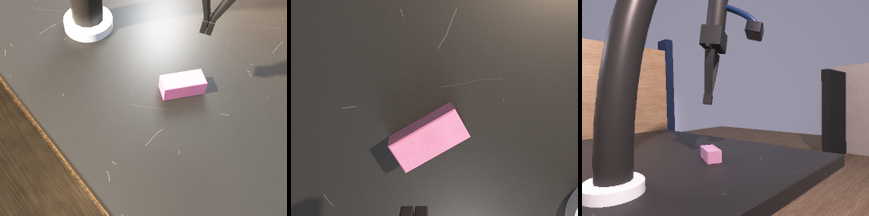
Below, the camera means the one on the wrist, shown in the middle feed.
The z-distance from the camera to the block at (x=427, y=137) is 26.3 centimeters.
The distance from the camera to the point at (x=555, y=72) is 28.8 centimeters.
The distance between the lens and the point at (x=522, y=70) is 28.5 centimeters.
